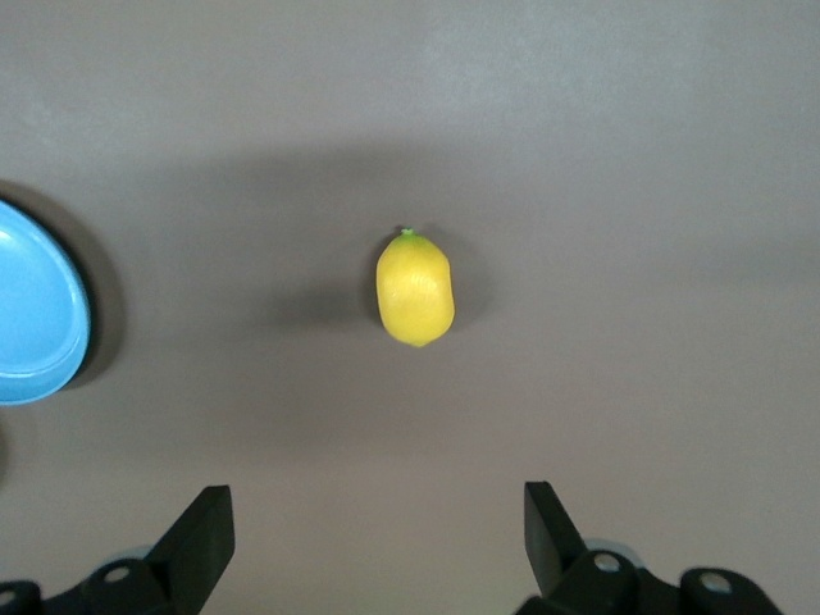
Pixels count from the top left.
distance from camera to the blue plate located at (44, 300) (metres)? Leave out the unit.
0.426
gripper axis vs the lemon: inside 0.04 metres?
Nope
gripper has to go right for the blue plate?
Nope
